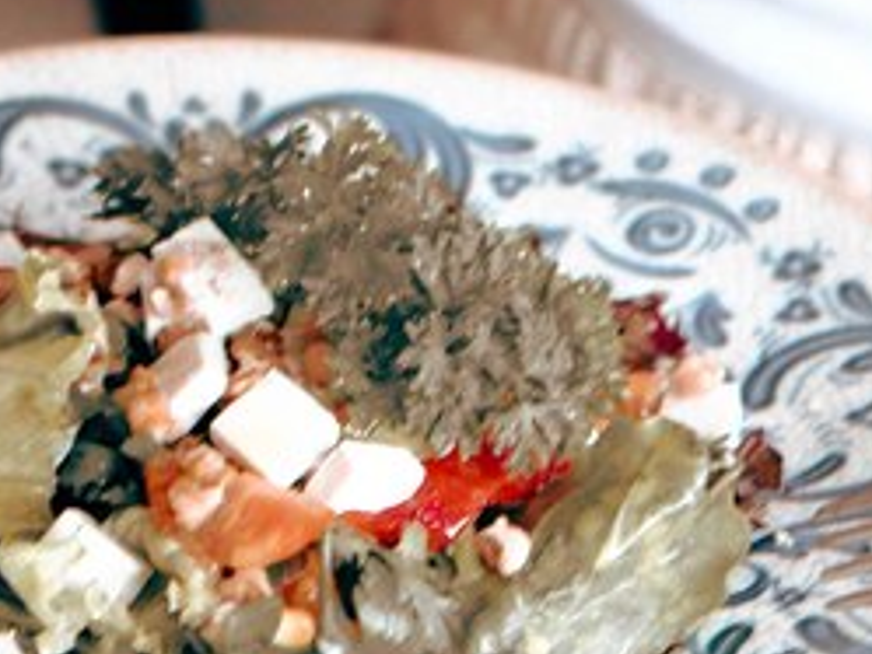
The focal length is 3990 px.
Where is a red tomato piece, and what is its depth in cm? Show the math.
Pixel: (457, 494)
Endpoints: (362, 529), (565, 463)
Size in pixels = √((565 - 362)² + (529 - 463)²) = 213 px
Actual size ≈ 3.5 cm
Depth = focal length · actual size / size in pixels = 3990 · 3.5 / 213 = 65.6 cm
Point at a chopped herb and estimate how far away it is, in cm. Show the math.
Pixel: (400, 281)
Endpoints: (127, 148), (604, 414)
Size in pixels = √((604 - 127)² + (414 - 148)²) = 546 px
Actual size ≈ 9.0 cm
Depth = focal length · actual size / size in pixels = 3990 · 9.0 / 546 = 65.8 cm
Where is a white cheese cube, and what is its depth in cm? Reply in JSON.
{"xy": [71, 571], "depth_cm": 63.3}
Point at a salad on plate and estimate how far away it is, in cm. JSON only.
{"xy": [236, 494], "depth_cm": 64.1}
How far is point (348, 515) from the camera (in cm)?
64.2
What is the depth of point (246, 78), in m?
0.766
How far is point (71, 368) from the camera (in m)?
0.653
